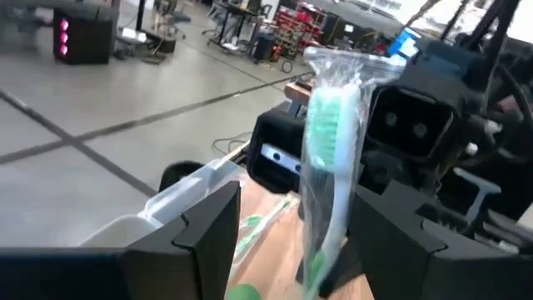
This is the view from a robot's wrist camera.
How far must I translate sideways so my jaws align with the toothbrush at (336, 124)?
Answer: Right 14 millimeters.
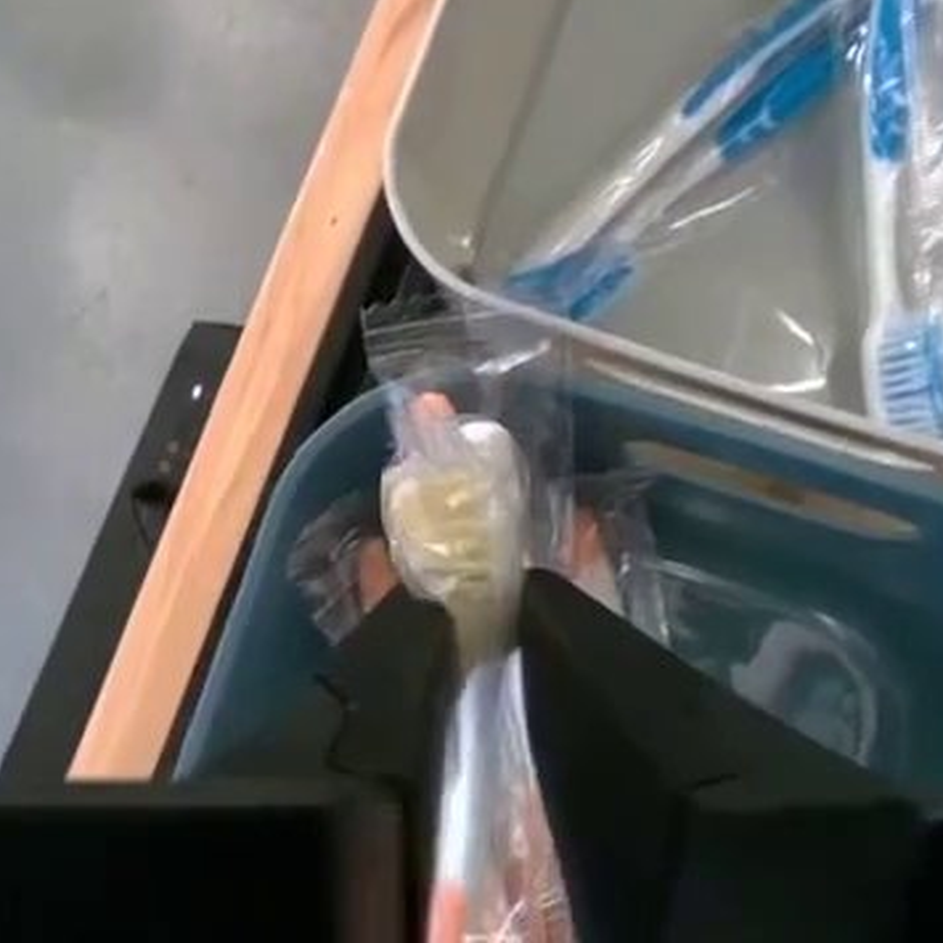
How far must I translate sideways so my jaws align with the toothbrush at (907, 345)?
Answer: Right 97 millimeters.
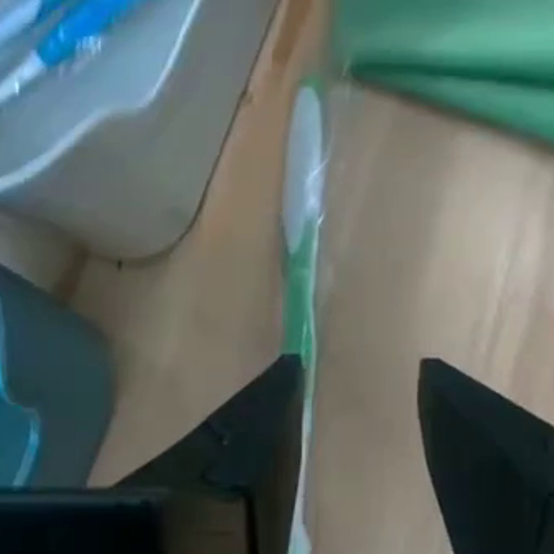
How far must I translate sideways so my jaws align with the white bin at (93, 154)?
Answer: Left 59 millimeters.
